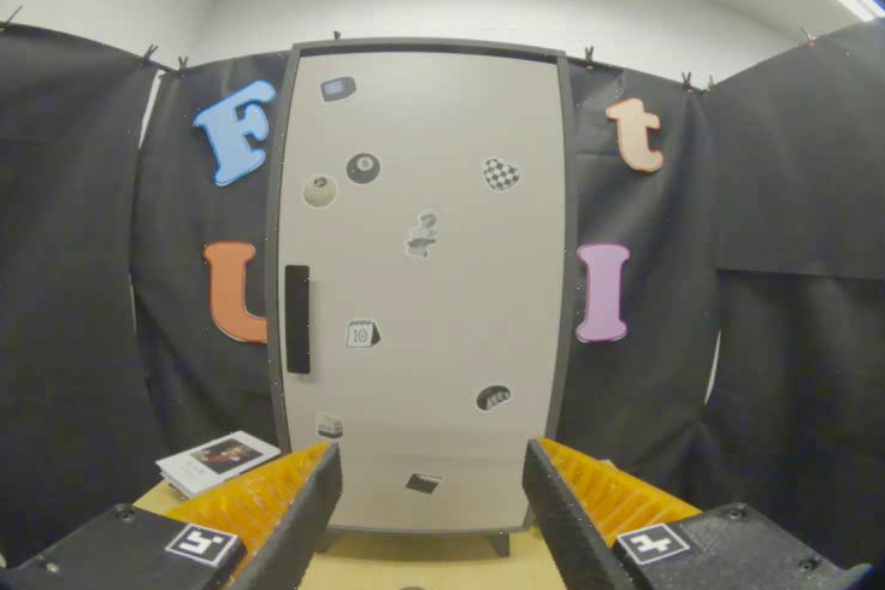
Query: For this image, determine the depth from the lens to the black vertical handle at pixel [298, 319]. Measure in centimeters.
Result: 44.2
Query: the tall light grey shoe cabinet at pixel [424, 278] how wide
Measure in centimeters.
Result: 33.9
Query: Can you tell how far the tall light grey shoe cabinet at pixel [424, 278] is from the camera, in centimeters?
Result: 44.2
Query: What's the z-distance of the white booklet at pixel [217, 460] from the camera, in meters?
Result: 0.663
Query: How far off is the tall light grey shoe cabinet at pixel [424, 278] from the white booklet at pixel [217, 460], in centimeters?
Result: 64.8
